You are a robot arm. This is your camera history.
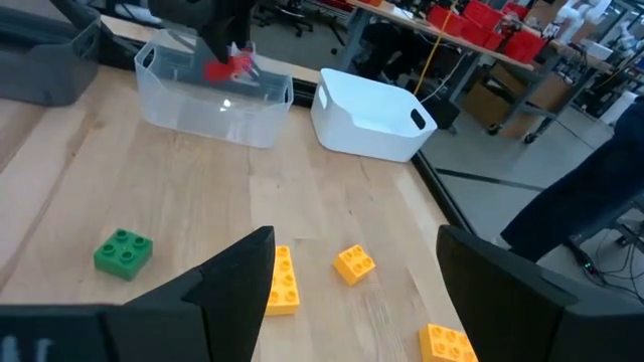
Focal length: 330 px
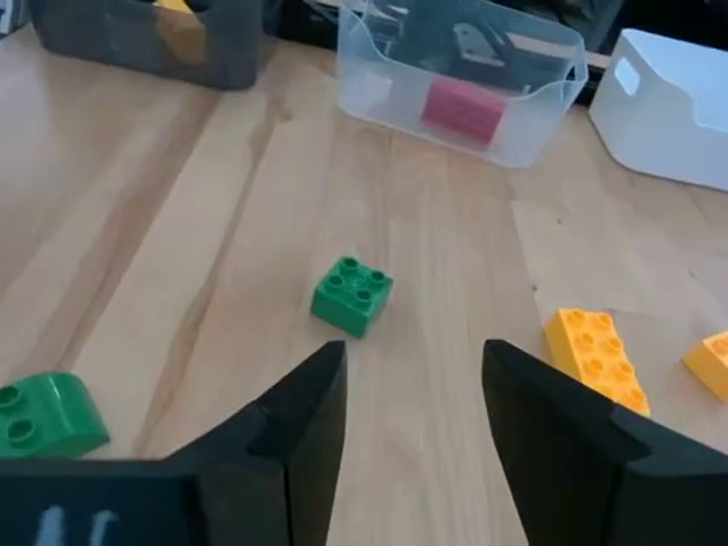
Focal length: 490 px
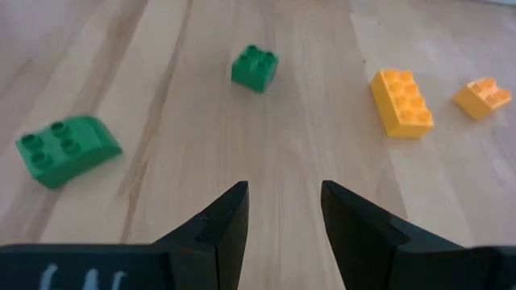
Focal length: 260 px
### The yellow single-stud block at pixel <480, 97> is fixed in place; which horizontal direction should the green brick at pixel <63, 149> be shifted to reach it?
right

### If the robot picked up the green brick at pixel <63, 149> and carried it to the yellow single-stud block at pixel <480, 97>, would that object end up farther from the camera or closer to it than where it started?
farther

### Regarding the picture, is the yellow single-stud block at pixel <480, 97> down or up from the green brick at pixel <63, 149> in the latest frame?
up

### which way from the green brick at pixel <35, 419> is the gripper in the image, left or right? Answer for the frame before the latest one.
right

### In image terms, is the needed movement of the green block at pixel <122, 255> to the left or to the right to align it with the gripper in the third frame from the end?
right

